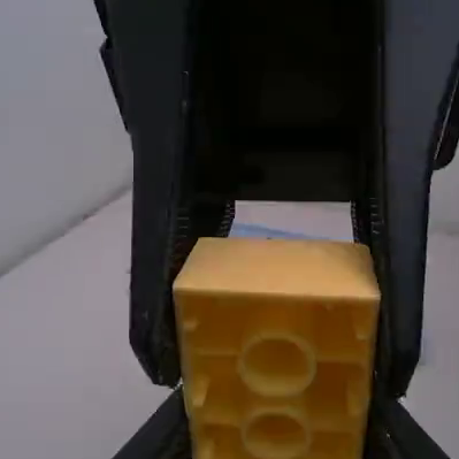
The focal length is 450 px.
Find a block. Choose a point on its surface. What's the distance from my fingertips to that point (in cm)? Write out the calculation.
Where the fingertips would meet: at (279, 404), depth ~ 9.5 cm
Block: at (277, 388), depth ~ 7.2 cm
Ahead = object depth - fingertip depth = 7.2 - 9.5 = -2.3 cm
Right of the fingertips ~ 0.0 cm
Down from the fingertips ~ -1.1 cm
Straight-line distance = sqrt(ahead**2 + right**2 + down**2) = sqrt((-2.3)**2 + 0.0**2 + (-1.1)**2) = 2.5 cm
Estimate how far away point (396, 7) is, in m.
0.09
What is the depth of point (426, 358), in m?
0.55
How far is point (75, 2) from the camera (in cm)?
63.2
